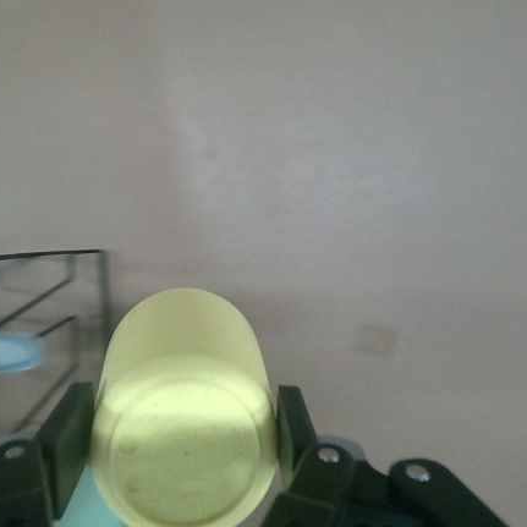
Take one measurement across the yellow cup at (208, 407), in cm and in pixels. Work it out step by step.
Real size ≈ 5.1 cm
Endpoints: (97, 407), (272, 407)
Apparent size = 272 − 97 = 175 px
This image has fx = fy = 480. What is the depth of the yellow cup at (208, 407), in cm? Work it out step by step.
Distance = focal length × real size ÷ apparent size = 480 × 5.1 ÷ 175 = 14.0 cm
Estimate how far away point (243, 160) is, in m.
0.386
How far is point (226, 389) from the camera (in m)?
0.134
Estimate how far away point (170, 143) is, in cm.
38.9
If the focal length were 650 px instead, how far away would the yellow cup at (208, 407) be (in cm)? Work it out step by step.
Distance = focal length × real size ÷ apparent size = 650 × 5.1 ÷ 175 = 18.9 cm
